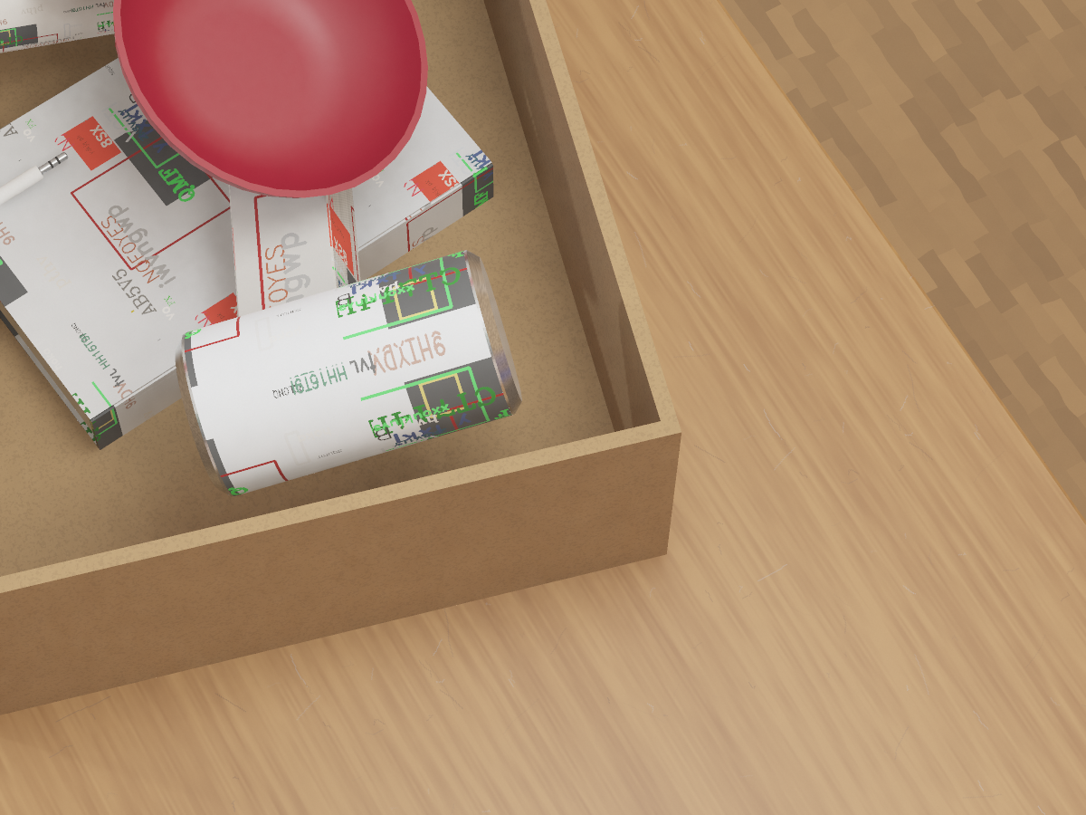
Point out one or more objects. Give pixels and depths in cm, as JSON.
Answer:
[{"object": "plug", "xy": [28, 178], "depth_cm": 127.6}, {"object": "bowl", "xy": [277, 86], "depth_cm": 123.6}]

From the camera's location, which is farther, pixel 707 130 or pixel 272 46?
pixel 707 130

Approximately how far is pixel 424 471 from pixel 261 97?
172 millimetres

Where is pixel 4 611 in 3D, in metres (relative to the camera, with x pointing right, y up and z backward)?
(-0.204, -0.077, -1.121)

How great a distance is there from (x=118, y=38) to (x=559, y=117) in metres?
0.18

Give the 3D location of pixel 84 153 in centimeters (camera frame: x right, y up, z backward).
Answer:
(-20.0, 11.1, -129.1)

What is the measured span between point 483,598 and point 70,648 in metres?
0.18

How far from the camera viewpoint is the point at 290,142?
1.23m

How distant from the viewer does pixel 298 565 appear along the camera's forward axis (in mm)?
1155

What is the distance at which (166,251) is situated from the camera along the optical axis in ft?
4.17

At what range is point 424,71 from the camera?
1231 millimetres

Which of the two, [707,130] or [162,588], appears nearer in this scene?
[162,588]

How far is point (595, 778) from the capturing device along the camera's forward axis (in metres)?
1.20

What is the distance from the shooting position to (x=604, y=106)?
134.1 centimetres

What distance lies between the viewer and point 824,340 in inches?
50.79

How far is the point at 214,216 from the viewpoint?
1.28 meters

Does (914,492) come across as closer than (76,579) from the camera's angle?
No

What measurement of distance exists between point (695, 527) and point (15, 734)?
0.966 feet
